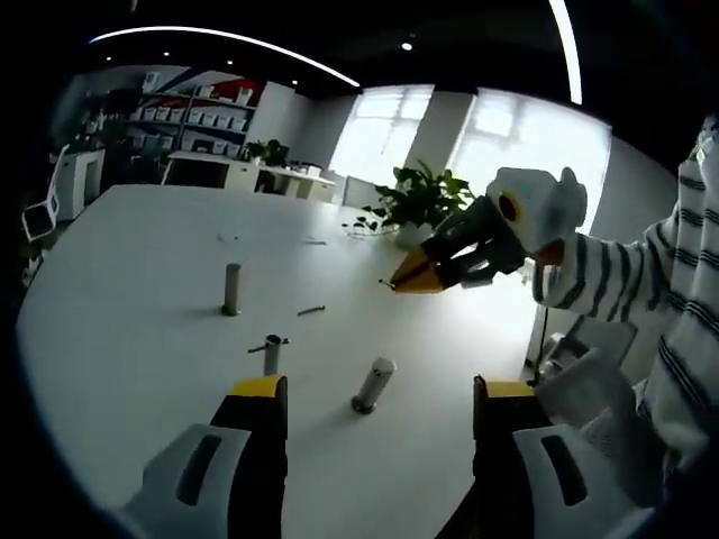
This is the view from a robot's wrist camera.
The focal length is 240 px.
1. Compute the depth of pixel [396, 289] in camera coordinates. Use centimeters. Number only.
23.0
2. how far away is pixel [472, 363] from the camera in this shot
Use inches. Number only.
14.0
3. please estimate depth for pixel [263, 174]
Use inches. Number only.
137.0
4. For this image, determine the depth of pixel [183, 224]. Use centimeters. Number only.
41.8
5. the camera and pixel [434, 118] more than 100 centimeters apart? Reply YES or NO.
YES.
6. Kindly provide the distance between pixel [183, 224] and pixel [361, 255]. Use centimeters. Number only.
49.0
